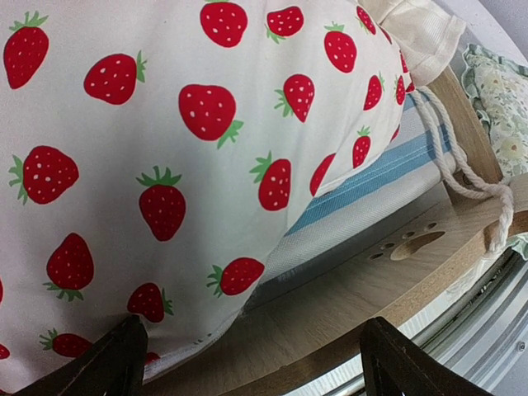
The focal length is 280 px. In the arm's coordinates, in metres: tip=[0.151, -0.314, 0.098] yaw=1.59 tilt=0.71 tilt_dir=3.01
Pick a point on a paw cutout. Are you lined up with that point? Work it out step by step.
Paw cutout: at (417, 245)
Spot straight below the gripper: (243, 314)
Gap right in the picture ≈ 0.097 m
Gap up in the picture ≈ 0.034 m
Picture right, in the arm's axes = (cos(yaw), sin(yaw)) = (cos(1.59), sin(1.59)) = (-0.019, 1.000)
Picture up, in the arm's axes = (-sin(yaw), cos(yaw)) = (-1.000, -0.019)
Move = gap right × picture right + gap up × picture up = 0.097 × (-0.019, 1.000) + 0.034 × (-1.000, -0.019) = (-0.036, 0.096) m
Target = tip + move = (0.151, -0.314) + (-0.036, 0.096) = (0.115, -0.218) m
Distance to move = √((-0.036)² + 0.096²) = 0.103 m
Lined up (within 0.02 m)? 0.103 ≥ 0.02, so no
